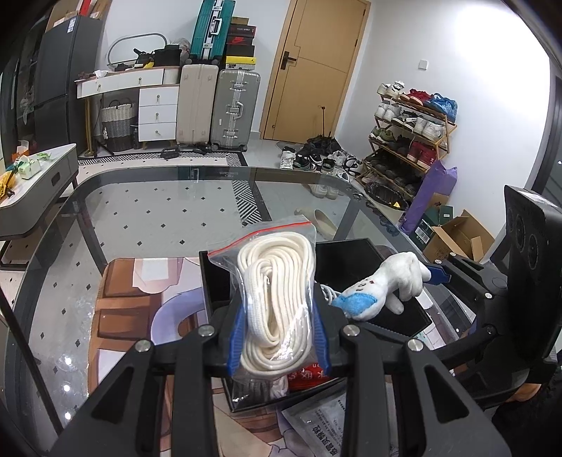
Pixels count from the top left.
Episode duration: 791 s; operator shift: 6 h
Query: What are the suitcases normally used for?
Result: Carrying belongings when travelling
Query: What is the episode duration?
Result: The episode duration is 791 s.
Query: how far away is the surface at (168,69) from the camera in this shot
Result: Approx. 115.6 centimeters
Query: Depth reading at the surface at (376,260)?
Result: Approx. 21.0 centimeters
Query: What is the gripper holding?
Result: A cream coil in a clear plastic bag
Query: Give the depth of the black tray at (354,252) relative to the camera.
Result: Approx. 22.8 centimeters
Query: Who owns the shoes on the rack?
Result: Can't tell from the photo
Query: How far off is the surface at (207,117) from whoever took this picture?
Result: Approx. 153.2 centimeters
